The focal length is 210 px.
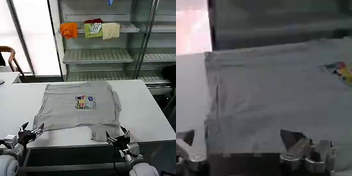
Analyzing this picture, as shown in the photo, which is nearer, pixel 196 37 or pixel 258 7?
pixel 258 7

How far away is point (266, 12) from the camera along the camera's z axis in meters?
1.532

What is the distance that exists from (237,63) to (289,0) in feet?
3.781

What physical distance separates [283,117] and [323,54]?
1.057ft

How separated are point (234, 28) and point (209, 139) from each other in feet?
3.380

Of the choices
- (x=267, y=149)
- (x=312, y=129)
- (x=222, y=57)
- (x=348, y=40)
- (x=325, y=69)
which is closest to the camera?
(x=267, y=149)

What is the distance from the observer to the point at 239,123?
1.045 ft

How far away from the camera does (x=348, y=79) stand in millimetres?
464

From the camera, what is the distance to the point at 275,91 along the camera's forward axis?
16.31 inches

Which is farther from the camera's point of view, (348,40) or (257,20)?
(257,20)

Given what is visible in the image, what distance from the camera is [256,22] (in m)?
1.352

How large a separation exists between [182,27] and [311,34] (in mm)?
1005

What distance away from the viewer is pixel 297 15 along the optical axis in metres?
1.501

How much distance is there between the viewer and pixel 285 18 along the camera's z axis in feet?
4.651

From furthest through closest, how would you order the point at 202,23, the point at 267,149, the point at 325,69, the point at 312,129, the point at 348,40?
the point at 202,23
the point at 348,40
the point at 325,69
the point at 312,129
the point at 267,149

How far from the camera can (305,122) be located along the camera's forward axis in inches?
12.89

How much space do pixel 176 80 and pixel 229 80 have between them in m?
0.123

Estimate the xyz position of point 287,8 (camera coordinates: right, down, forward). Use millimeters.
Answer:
(160, -569, 1554)

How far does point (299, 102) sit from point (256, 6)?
49.98 inches

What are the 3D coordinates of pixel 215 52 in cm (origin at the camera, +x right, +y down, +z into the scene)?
(-15.0, -10.9, 63.4)

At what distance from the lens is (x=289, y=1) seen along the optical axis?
1534 mm

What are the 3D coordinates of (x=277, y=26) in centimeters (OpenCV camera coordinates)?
(6.9, -34.9, 124.1)

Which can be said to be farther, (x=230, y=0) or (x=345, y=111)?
(x=230, y=0)
